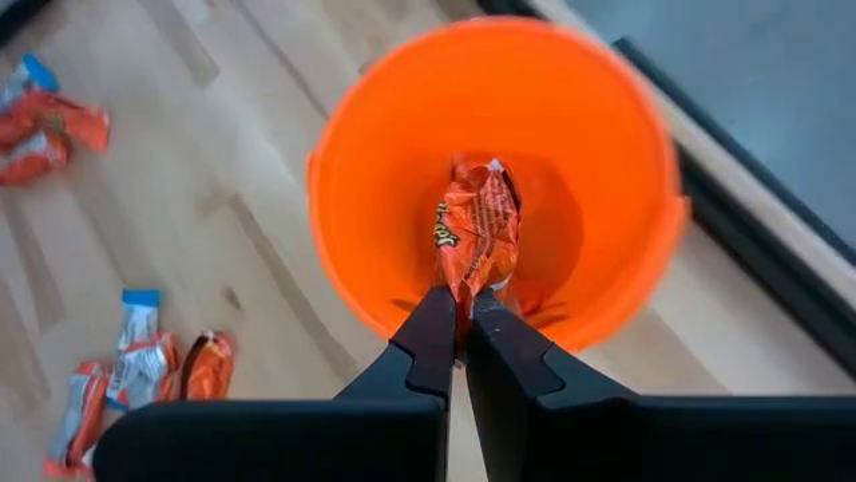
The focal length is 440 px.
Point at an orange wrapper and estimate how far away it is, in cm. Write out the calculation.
Location: (476, 222)
Opposite edges: (437, 247), (518, 250)
Size in the image = √((518 - 437)² + (250 - 247)²) = 81 px
Actual size ≈ 2.2 cm
Depth = focal length · actual size / size in the image = 440 · 2.2 / 81 = 12.0 cm
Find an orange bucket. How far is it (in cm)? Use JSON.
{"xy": [503, 87], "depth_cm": 21.7}
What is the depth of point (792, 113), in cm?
98.8
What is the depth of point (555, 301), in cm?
23.5
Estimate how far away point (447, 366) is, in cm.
6.8
